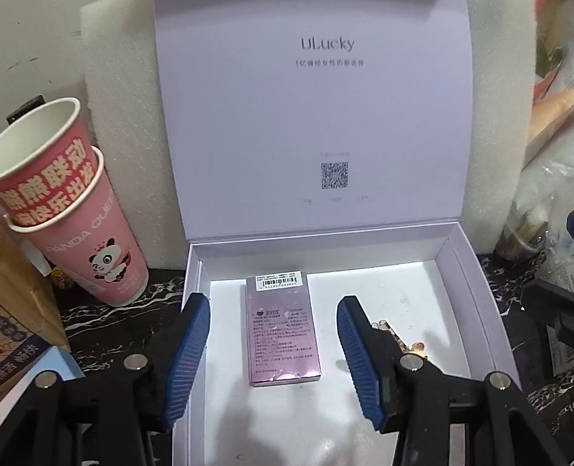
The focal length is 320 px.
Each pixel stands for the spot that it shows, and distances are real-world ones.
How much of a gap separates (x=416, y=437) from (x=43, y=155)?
0.655 feet

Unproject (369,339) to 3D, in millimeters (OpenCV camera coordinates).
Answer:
(26, 33, 93)

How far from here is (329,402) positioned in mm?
210

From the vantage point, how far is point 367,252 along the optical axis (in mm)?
261

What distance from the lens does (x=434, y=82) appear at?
18.8 centimetres

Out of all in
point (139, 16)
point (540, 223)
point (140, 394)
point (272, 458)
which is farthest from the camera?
point (540, 223)

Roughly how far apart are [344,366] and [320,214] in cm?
11.9

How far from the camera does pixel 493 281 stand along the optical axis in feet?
0.88

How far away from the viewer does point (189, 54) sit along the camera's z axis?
17.3cm

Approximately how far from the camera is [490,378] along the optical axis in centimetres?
6.7

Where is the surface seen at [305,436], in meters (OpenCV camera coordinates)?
(0.015, 0.148, 0.194)

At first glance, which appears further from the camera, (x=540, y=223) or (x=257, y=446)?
(x=540, y=223)

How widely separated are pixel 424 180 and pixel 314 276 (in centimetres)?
12.5

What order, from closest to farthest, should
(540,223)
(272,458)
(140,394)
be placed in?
(140,394)
(272,458)
(540,223)

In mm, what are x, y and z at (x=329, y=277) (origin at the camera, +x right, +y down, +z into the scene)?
(38, 40, 277)

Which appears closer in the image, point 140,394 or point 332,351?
point 140,394

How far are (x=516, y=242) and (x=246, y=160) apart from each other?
10.13 inches

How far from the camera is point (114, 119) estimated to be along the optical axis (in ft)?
0.63

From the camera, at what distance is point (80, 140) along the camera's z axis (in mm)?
158

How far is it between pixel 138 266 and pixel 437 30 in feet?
1.01

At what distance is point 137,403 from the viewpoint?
0.203 ft

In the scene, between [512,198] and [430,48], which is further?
[512,198]

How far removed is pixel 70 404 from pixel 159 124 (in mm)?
189
